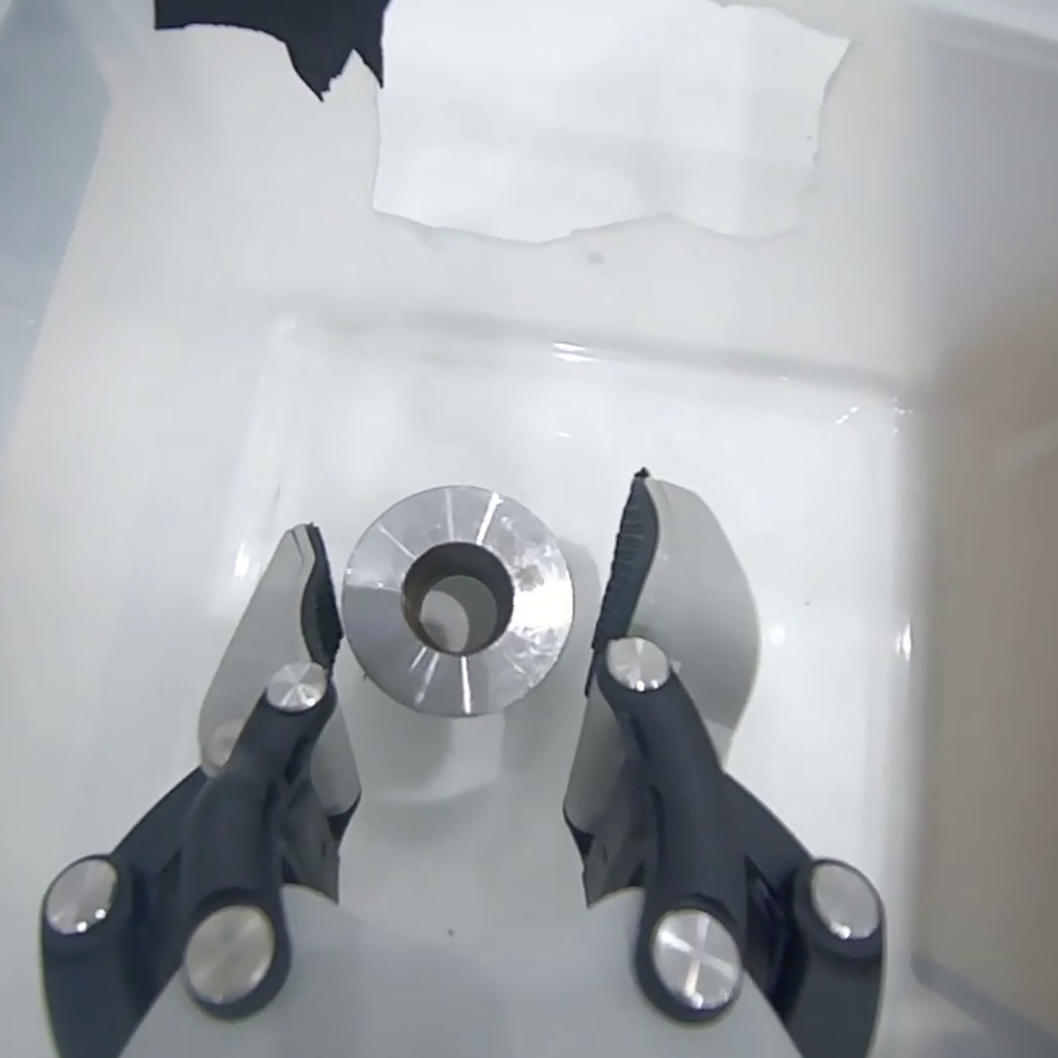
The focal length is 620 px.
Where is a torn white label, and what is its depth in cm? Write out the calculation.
Pixel: (590, 100)
Opposite edges: (384, 77), (819, 134)
Span in pixels = √((819 − 384)² + (134 − 77)²) = 439 px
True span ≈ 7.0 cm
Depth = focal length × true span / span in pixels = 620 × 7.0 / 439 = 9.9 cm
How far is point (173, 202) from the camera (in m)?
0.12
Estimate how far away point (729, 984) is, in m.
0.05
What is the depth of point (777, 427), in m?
0.16
